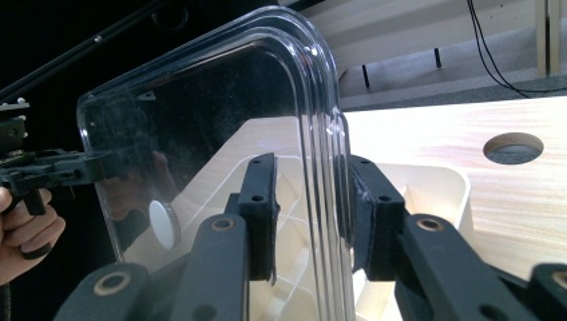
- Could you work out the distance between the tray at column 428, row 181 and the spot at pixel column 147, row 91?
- roughly 23.8 cm
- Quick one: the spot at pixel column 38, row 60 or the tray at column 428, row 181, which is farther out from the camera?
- the spot at pixel column 38, row 60
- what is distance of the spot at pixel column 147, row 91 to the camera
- roughly 20.6 cm
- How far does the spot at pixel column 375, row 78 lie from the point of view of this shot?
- roughly 190.0 cm
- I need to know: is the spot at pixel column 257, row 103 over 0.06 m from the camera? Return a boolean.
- true
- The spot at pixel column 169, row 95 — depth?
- roughly 19.1 cm
